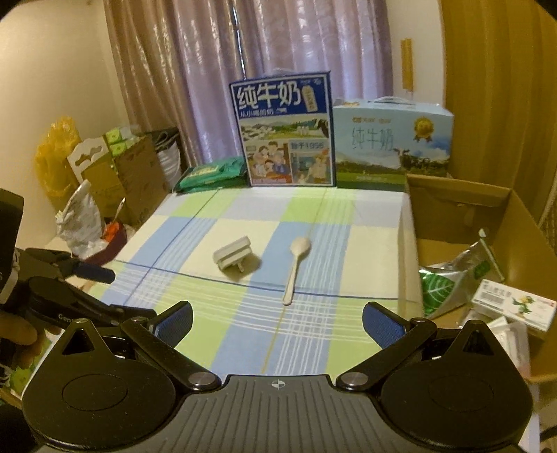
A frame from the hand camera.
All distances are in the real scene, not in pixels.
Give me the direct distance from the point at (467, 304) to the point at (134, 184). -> 1367 millimetres.
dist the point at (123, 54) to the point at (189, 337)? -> 1993 millimetres.
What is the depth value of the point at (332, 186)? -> 614 millimetres.
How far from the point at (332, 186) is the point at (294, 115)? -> 194 millimetres.
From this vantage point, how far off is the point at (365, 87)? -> 1168 millimetres.
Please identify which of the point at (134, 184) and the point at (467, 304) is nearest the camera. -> The point at (467, 304).
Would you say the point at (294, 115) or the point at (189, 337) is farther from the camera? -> The point at (294, 115).
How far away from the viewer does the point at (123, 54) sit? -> 1269 millimetres.
